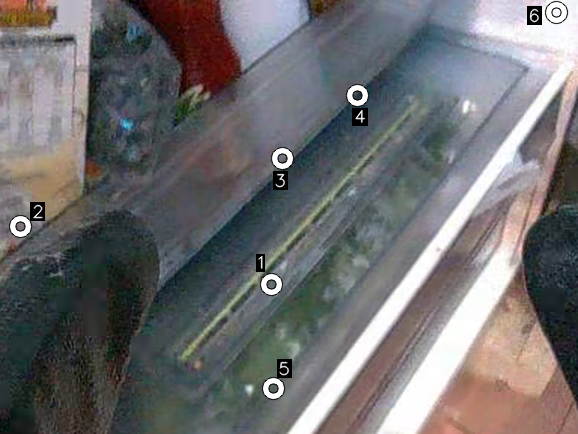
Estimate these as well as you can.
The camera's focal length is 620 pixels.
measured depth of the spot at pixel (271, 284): 405 mm.
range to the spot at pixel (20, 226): 270 mm.
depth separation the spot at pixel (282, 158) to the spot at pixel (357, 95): 70 mm.
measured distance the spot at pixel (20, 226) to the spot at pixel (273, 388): 170 mm.
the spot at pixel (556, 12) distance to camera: 494 mm.
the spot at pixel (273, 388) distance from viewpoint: 361 mm.
